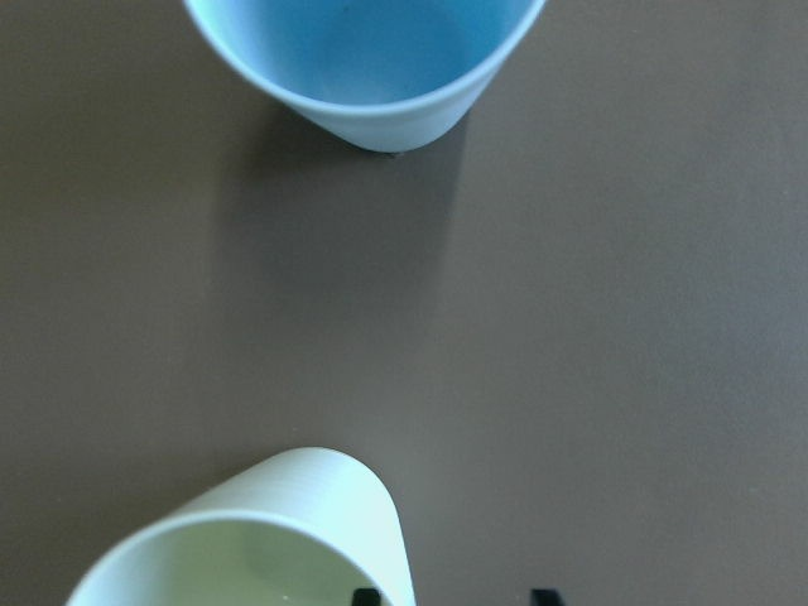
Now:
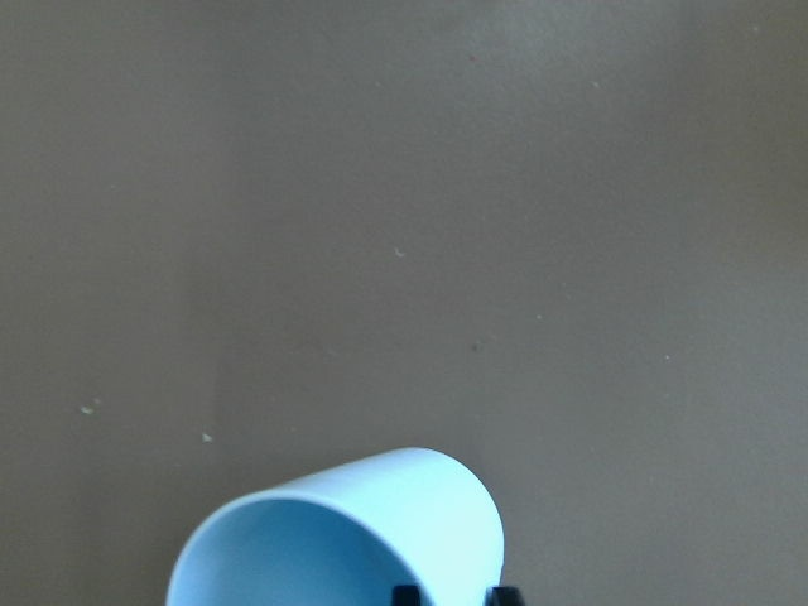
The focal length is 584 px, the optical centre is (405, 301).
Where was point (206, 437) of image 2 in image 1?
out of view
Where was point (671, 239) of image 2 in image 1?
out of view
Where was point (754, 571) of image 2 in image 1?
[739, 144]
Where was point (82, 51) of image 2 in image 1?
out of view
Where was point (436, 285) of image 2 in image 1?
out of view
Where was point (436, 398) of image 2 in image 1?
out of view
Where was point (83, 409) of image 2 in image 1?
out of view
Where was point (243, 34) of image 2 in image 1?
out of view
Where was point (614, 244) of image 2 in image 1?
out of view
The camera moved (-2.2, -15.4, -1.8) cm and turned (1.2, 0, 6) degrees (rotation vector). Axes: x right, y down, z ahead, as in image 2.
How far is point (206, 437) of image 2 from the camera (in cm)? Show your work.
In image 1: out of view, so can't triangulate
Depth ~ 21.6 cm
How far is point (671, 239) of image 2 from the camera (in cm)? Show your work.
In image 1: out of view, so can't triangulate
Depth ~ 20.7 cm
